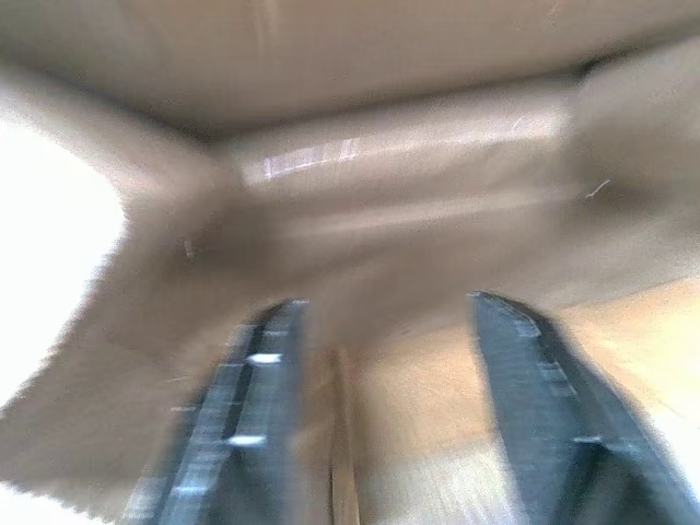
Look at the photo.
In camera coordinates, the spot at pixel 206,384 has a depth of 3 inches.
The spot at pixel 261,417 has a depth from the camera of 3 inches.
As far as I can tell, the spot at pixel 520,503 is 3 inches from the camera.
Measured point to point, the spot at pixel 601,479 and the spot at pixel 271,467 are 2 inches apart.
Looking through the camera, the spot at pixel 271,467 is about 3 inches away.
A straight line from the spot at pixel 520,503 to the spot at pixel 601,434 would be 1 inch long.
